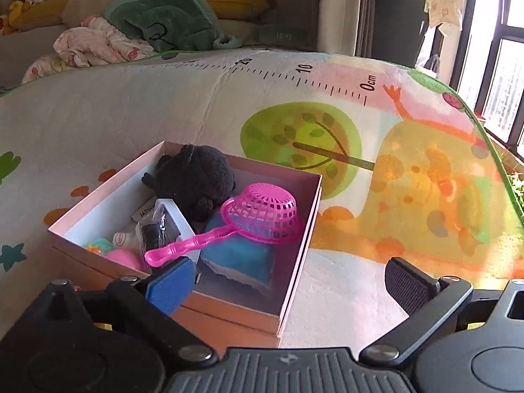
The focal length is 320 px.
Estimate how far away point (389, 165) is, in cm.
41.8
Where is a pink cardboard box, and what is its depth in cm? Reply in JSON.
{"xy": [223, 311], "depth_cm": 18.2}
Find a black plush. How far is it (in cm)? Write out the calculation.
Position in the image: (198, 177)
Endpoints: (173, 199), (220, 151)
Apparent span = sqrt((220 - 173)**2 + (199 - 151)**2) = 67 px
Physical span ~ 6.8 cm
Distance from the camera = focal length * physical span / apparent span = 320 * 6.8 / 67 = 32.5 cm
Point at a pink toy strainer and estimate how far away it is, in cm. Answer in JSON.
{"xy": [263, 213], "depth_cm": 27.9}
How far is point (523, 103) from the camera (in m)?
1.956
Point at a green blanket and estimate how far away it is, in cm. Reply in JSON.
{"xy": [174, 18], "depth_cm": 84.9}
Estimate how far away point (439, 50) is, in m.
2.973
